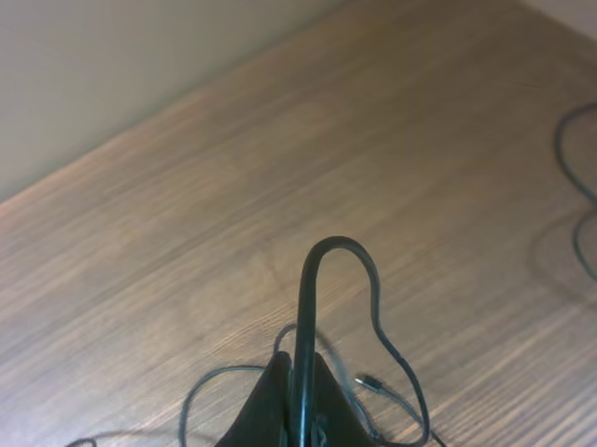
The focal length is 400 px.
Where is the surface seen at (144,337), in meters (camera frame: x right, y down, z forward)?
(-0.160, 0.118, 0.418)

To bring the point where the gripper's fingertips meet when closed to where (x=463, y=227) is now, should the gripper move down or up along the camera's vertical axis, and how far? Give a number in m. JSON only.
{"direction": "up", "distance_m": 0.030}

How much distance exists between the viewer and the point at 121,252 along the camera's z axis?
1.560ft

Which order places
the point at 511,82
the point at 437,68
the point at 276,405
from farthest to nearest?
1. the point at 437,68
2. the point at 511,82
3. the point at 276,405

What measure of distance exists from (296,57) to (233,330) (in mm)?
396

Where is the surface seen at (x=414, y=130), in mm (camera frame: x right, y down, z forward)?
(138, -110, 479)

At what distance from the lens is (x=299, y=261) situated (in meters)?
0.43

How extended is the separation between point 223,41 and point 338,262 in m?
0.37

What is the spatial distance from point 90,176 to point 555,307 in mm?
562

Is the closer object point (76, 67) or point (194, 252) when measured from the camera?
point (194, 252)

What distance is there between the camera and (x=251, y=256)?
44.0 cm

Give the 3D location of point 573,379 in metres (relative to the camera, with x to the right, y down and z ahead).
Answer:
(0.226, 0.128, 0.328)

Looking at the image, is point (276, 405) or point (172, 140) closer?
point (276, 405)

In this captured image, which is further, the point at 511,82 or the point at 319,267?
the point at 511,82

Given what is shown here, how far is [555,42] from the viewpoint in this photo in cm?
50.4

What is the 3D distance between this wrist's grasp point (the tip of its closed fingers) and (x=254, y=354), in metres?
0.31

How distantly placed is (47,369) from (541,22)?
72.5 cm

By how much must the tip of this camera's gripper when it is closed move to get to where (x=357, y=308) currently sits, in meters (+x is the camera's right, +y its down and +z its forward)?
(0.057, 0.048, 0.295)

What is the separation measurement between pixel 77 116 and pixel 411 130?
435 millimetres

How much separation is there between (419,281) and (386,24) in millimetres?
393

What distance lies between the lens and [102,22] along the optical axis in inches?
18.63

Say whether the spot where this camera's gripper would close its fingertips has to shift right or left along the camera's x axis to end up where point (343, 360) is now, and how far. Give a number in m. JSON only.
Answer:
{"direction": "right", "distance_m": 0.042}

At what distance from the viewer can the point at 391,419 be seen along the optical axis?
0.34 metres

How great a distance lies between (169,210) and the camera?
1.613 ft

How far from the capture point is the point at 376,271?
403 mm

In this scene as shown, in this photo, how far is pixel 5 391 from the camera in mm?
418

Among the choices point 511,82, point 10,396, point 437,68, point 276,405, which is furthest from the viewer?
point 437,68
